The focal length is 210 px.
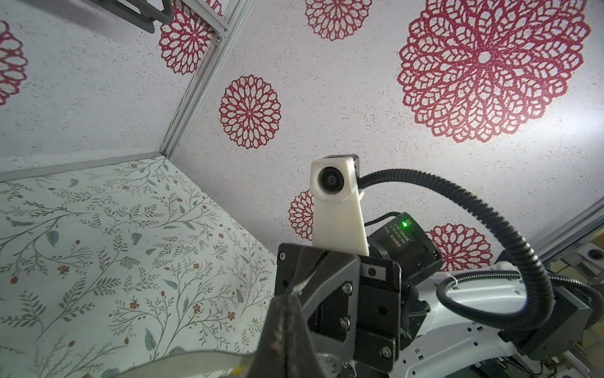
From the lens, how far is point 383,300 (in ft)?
0.526

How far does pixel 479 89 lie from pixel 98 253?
0.903 m

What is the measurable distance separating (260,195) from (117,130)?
427 millimetres

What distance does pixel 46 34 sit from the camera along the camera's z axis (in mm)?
328

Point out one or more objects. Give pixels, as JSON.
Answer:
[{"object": "keyring", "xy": [196, 358]}]

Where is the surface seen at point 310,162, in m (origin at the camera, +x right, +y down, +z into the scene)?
(0.084, -0.072, 0.670)

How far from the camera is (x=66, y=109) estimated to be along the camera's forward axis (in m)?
0.422

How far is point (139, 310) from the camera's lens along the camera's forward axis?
35.2 cm

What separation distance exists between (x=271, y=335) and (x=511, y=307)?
1.199 feet

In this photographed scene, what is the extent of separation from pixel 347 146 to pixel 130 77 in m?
0.576

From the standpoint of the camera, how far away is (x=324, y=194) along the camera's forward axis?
0.179 meters

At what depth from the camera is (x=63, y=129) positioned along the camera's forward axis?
439 mm

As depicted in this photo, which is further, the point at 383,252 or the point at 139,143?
the point at 139,143

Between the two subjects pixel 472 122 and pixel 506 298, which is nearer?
pixel 506 298

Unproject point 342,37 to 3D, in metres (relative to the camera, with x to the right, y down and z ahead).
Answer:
(0.160, -0.380, 0.573)

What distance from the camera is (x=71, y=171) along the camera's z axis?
1.482ft

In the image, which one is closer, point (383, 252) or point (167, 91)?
point (383, 252)

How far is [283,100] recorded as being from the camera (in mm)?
645
